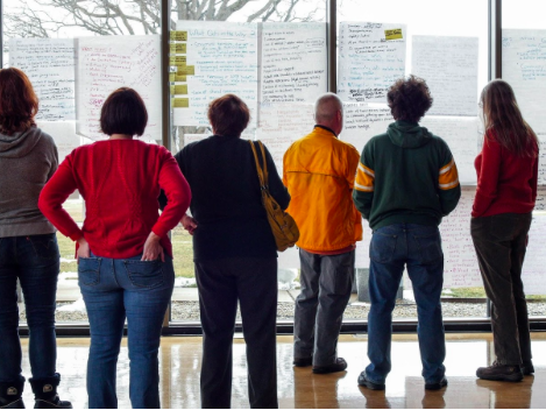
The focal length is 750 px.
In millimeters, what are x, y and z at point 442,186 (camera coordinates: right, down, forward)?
(790, -84, 3486)

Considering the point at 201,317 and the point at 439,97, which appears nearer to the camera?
the point at 201,317

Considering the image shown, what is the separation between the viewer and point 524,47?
4937mm

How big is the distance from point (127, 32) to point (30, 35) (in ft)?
2.02

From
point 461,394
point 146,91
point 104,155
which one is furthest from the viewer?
point 146,91

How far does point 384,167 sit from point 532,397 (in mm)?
1273

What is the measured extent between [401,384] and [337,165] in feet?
3.72

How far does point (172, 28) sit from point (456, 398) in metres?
2.84

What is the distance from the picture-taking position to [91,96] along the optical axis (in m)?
4.80

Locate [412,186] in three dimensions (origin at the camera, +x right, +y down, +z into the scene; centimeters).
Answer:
(64, -8, 346)

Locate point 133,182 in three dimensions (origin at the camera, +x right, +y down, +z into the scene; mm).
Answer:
(-510, -83, 2748)

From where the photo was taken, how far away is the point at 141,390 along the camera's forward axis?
2.78m

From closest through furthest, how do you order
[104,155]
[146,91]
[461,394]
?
1. [104,155]
2. [461,394]
3. [146,91]

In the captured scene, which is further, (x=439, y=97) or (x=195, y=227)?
(x=439, y=97)

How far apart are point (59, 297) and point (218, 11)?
2.11 meters

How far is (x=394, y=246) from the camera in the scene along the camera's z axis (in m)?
3.48

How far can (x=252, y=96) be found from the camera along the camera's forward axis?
15.9 feet

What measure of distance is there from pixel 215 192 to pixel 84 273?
59 cm

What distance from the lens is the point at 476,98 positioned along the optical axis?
16.2 ft

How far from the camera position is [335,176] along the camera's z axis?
3818 mm

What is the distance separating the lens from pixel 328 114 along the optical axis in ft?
12.7

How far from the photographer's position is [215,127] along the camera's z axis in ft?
10.0

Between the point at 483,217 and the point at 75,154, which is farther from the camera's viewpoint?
the point at 483,217
